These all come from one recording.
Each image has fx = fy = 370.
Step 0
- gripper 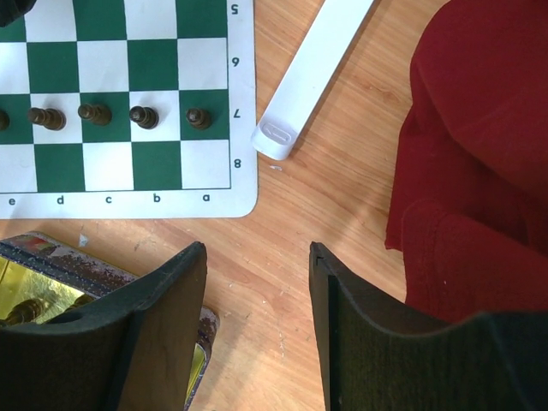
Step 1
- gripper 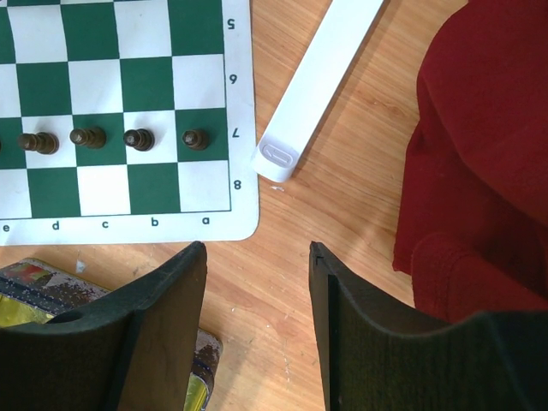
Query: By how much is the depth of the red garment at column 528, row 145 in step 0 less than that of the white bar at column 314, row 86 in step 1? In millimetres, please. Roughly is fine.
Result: 97 mm
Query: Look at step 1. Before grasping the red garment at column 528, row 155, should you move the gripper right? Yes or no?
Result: Yes
